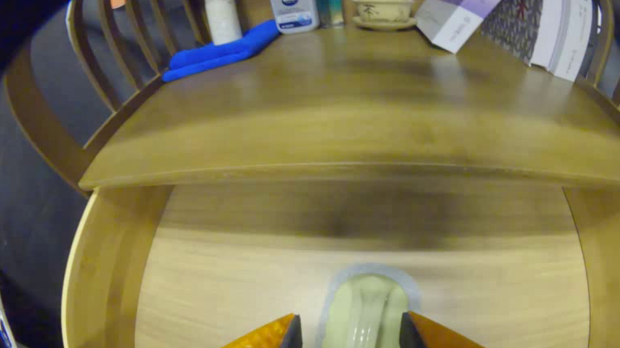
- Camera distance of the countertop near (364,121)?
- Its depth is about 145 mm.
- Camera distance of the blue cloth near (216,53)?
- Its depth is about 282 mm.
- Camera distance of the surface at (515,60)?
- Its depth is about 209 mm.
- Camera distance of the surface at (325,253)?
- Its depth is about 206 mm.
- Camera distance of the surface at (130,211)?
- Its depth is about 231 mm.
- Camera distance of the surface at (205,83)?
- Its depth is about 252 mm.
